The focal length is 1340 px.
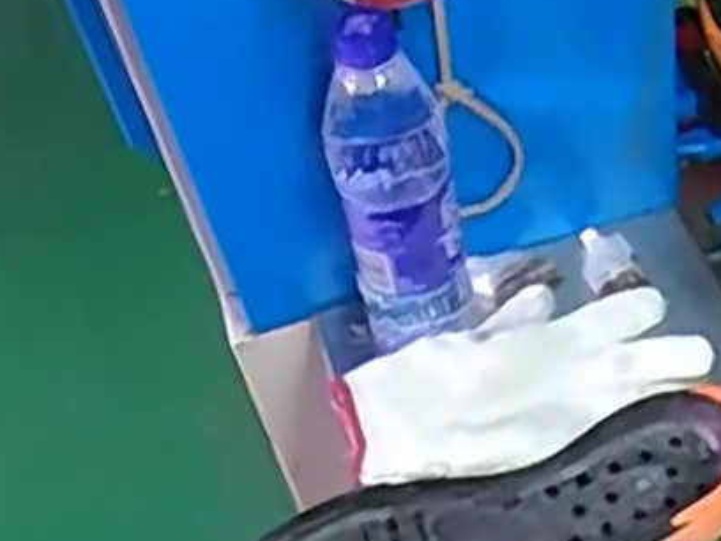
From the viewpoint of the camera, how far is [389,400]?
714 mm

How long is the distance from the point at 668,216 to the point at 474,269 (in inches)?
4.87

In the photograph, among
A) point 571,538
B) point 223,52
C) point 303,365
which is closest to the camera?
point 571,538

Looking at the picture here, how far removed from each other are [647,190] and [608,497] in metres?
0.213

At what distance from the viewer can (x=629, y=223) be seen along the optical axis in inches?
31.82

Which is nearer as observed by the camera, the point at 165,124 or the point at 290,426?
the point at 165,124

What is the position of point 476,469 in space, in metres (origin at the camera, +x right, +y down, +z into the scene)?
(0.061, 0.104, 0.709)

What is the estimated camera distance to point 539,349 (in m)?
0.745

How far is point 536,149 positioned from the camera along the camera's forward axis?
2.612 feet

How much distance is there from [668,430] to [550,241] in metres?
0.177

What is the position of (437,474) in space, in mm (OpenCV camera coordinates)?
(40, 107, 707)

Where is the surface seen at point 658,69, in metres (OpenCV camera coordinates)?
(0.171, -0.116, 0.759)

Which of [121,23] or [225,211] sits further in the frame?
[225,211]

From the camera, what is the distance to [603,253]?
792 millimetres

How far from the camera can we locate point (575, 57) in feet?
2.489

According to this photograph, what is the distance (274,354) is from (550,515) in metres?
0.231

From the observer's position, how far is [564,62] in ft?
2.493

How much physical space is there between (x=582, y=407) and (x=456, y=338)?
80 millimetres

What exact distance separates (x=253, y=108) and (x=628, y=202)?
0.232 metres

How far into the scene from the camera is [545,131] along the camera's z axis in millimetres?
787

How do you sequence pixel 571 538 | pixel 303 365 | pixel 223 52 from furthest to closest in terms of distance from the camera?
1. pixel 303 365
2. pixel 223 52
3. pixel 571 538

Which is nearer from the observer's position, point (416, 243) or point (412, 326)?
point (416, 243)

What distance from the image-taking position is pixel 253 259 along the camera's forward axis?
879 mm
